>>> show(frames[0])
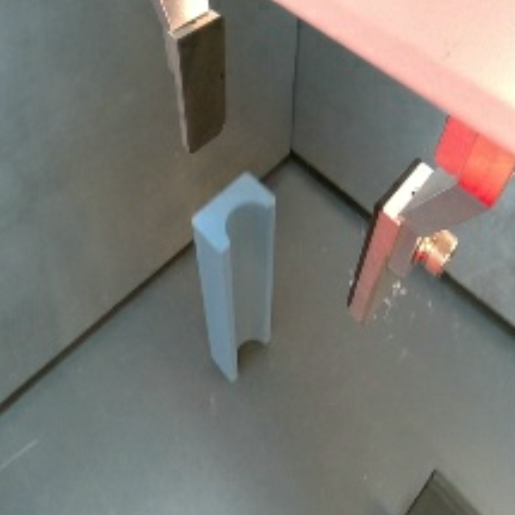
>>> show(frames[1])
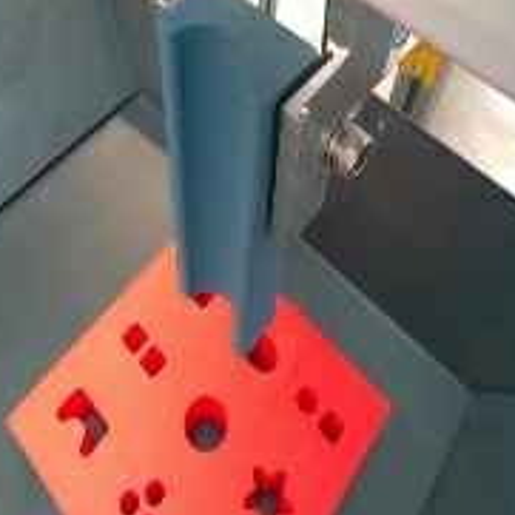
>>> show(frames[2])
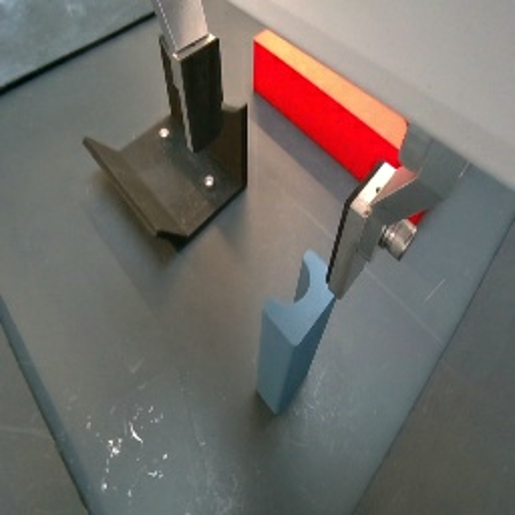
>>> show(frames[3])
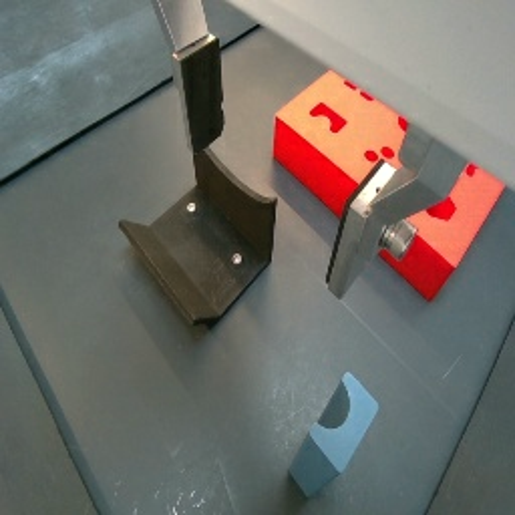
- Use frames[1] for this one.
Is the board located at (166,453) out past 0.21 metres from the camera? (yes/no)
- yes
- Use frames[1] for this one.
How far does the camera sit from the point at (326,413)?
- roughly 0.383 metres
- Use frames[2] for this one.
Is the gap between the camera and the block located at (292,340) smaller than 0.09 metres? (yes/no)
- no
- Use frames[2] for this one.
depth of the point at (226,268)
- roughly 0.282 metres
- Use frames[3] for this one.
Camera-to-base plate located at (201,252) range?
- roughly 0.338 metres
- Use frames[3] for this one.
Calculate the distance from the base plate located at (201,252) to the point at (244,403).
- roughly 0.127 metres
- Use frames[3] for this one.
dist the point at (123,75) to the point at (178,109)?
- roughly 0.085 metres
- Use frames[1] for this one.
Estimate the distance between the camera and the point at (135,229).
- roughly 0.502 metres
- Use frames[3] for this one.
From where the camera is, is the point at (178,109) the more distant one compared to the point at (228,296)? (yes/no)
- yes
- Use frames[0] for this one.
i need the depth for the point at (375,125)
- roughly 0.318 metres
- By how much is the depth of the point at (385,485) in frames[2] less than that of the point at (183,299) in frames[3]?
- 0.086 metres
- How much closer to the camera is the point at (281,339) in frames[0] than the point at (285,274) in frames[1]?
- 0.227 metres
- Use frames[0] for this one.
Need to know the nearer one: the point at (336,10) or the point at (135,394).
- the point at (336,10)
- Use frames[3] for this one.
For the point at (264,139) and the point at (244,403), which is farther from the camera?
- the point at (264,139)
